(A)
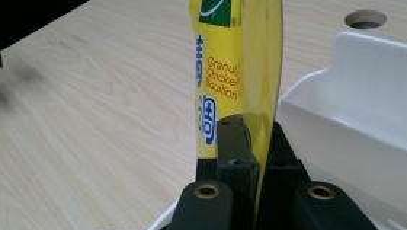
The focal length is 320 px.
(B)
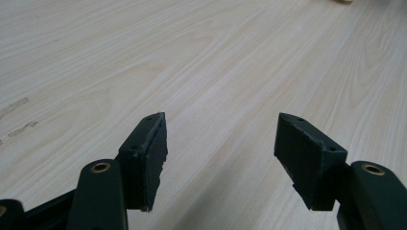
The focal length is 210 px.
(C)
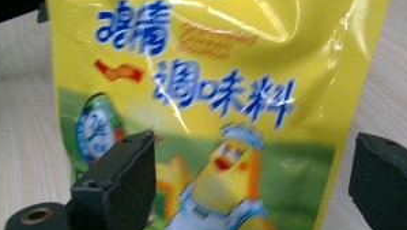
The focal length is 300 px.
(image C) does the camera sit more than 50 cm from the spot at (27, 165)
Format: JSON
{"estimate": false}
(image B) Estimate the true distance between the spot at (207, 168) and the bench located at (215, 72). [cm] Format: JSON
{"estimate_cm": 10.3}
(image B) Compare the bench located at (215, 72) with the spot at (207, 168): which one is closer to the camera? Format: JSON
{"estimate": "spot at (207, 168)"}
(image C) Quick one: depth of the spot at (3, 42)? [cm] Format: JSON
{"estimate_cm": 36.7}
